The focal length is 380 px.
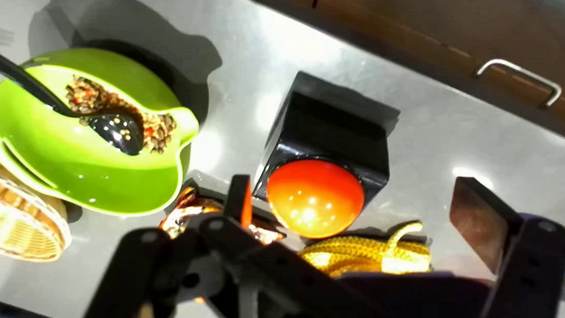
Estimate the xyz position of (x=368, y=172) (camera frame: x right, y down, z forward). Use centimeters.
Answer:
(7.7, 1.2, 33.7)

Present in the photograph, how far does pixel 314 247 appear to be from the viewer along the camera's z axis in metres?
0.514

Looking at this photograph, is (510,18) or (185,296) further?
(510,18)

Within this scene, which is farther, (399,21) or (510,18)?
(510,18)

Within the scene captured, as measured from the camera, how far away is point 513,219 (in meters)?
0.127

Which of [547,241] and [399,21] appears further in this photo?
[399,21]

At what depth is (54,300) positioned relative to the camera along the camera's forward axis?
2.794ft

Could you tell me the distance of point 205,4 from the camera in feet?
1.094

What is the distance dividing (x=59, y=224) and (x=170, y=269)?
51.1 cm

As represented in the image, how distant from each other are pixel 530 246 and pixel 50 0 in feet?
1.378

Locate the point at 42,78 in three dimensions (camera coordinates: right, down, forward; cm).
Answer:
(-24.7, -8.3, 38.7)

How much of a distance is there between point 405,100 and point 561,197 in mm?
214

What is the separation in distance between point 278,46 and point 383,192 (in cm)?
21.6

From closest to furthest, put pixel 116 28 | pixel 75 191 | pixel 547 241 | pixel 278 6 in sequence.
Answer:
1. pixel 547 241
2. pixel 278 6
3. pixel 116 28
4. pixel 75 191

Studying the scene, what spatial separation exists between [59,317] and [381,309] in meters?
1.070

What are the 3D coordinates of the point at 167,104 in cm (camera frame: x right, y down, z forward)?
(-10.0, -4.8, 32.9)

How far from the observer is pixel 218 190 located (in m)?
0.497

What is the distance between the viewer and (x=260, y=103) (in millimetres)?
393

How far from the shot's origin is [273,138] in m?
0.369

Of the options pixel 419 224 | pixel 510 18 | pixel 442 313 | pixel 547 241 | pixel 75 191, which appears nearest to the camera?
pixel 442 313

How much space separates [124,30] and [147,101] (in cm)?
10.0

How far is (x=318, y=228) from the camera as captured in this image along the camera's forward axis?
339 millimetres

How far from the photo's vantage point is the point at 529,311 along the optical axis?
0.242ft
